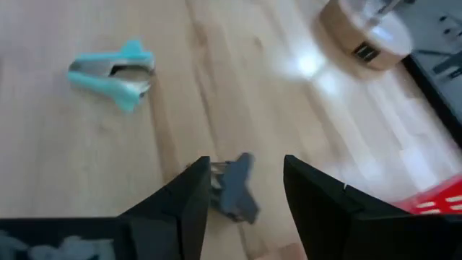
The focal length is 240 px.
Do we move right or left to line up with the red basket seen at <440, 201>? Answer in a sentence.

In this image, the red basket seen at <440, 201> sits on the gripper's right.

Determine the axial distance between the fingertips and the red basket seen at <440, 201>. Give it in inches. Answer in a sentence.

The axial distance from the jaws to the red basket seen at <440, 201> is 3.5 inches.

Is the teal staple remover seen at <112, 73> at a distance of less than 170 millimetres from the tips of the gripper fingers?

yes

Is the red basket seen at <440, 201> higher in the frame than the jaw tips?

No.

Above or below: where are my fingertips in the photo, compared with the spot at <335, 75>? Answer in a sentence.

The fingertips appear below the spot at <335, 75> in the photo.

